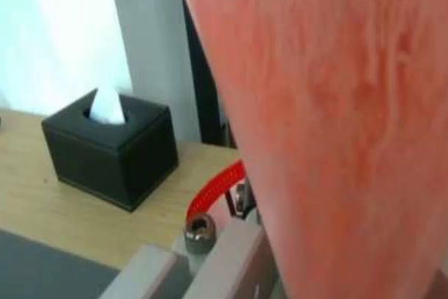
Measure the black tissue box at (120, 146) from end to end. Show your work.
Real size ≈ 22.8 cm
Endpoints: (51, 116), (173, 169)
Size in the image = sqrt((173 - 51)^2 + (169 - 116)^2) = 133 px
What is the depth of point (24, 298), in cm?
47.4
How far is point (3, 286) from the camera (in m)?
0.494
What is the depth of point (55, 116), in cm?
64.1
